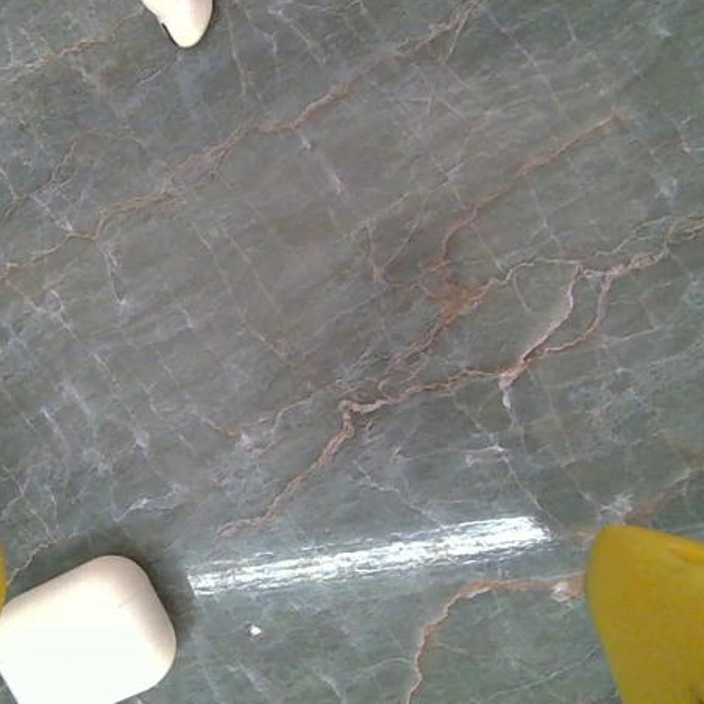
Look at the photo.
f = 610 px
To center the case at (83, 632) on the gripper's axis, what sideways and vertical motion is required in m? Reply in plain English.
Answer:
The in-plane displacement between the gripper axis and the case at (83, 632) amounts to 0.066 meters left and 0.098 meters down.
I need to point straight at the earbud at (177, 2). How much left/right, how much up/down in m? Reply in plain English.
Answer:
To aim the arm at the earbud at (177, 2), jog it 0.033 meters left and 0.079 meters up.
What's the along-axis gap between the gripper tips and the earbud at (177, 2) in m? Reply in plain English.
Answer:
For the fingertips to be even with the earbud at (177, 2), the arm must advance 0.128 meters.
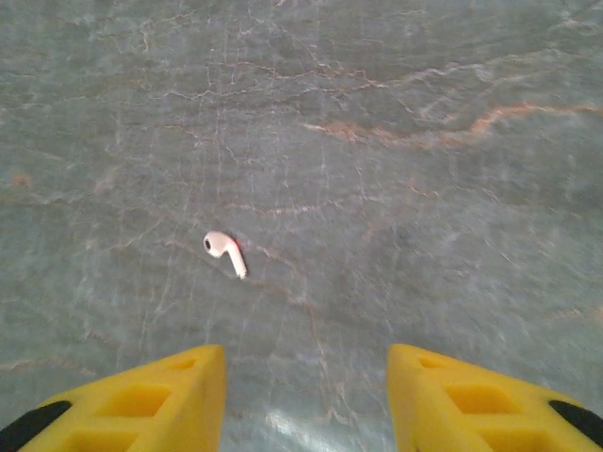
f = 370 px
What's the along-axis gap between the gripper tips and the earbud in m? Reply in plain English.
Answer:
For the fingertips to be even with the earbud, the arm must advance 0.125 meters.
